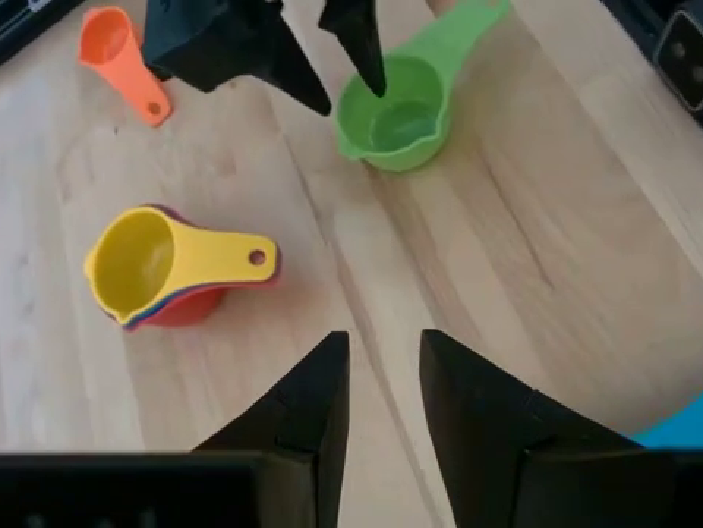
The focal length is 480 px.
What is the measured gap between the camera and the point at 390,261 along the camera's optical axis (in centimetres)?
31.4

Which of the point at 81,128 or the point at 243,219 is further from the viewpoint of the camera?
the point at 81,128

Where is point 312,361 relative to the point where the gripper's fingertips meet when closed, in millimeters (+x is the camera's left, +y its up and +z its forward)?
(16, 3, -24)

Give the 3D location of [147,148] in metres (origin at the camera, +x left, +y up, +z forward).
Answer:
(0.184, 0.104, 0.424)

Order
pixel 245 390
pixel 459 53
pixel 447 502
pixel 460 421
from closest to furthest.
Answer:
pixel 460 421, pixel 447 502, pixel 459 53, pixel 245 390

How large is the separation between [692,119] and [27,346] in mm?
532

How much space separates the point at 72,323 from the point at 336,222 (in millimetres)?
255

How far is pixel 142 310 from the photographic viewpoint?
0.979 ft

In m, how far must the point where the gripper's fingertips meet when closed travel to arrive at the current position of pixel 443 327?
0.19

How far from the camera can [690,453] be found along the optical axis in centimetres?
3.5

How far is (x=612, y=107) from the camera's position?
0.937 ft

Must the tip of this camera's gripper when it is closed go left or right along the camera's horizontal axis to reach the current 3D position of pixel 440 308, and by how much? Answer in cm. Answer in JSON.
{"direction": "right", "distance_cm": 4.6}

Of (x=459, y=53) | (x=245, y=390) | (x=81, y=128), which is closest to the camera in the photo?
(x=459, y=53)

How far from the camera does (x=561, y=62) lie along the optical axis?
305 mm

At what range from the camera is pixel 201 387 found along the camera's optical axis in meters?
0.34

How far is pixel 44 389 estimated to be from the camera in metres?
0.40

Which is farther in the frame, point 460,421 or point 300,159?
point 300,159

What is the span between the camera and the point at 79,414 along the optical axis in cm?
37.8

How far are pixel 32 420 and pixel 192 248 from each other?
0.24 meters

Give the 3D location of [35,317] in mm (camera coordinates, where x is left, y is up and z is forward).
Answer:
(287, -49, 425)

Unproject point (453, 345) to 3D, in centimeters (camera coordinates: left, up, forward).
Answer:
(-2.0, -1.6, 9.2)

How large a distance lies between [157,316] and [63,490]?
0.29m

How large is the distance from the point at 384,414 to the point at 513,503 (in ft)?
0.77

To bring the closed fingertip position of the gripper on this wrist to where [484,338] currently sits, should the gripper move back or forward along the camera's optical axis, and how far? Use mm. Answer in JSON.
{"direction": "forward", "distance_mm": 171}

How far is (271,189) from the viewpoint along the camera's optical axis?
0.36m

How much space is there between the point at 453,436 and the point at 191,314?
290 mm

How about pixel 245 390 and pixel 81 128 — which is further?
pixel 81 128
